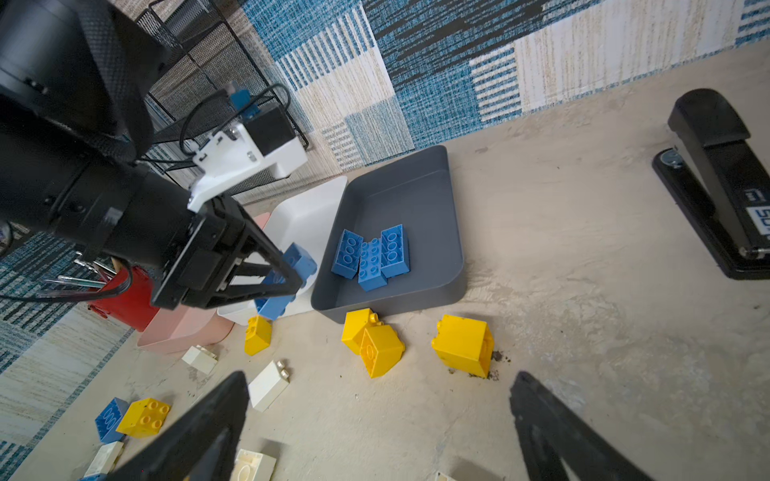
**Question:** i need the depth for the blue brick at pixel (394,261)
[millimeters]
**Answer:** 327 mm, roughly.

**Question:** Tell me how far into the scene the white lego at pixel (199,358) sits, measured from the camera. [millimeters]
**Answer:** It's 376 mm away.

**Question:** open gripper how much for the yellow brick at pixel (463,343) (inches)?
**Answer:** My estimate is 1.9 in.

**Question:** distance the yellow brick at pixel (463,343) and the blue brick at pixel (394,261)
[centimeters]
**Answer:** About 13.1 cm apart.

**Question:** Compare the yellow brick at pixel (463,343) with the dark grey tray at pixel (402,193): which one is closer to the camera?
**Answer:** That's the yellow brick.

